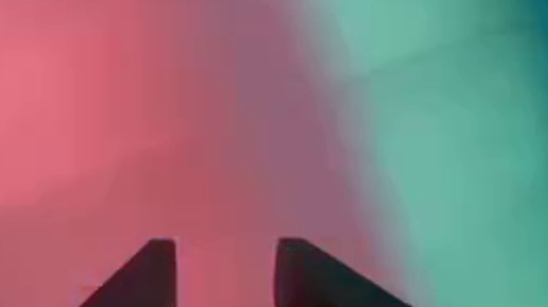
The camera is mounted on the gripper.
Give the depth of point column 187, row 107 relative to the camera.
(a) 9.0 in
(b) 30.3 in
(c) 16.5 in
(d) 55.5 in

a

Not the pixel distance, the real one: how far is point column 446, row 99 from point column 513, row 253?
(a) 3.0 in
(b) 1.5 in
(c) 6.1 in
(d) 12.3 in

a

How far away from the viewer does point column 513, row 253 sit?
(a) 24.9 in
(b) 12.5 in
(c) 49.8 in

b

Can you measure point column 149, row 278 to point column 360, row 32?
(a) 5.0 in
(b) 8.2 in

b

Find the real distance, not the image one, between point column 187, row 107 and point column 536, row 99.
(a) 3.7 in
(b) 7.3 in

b

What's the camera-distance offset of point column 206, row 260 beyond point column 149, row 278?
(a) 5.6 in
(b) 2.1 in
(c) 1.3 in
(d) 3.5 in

a

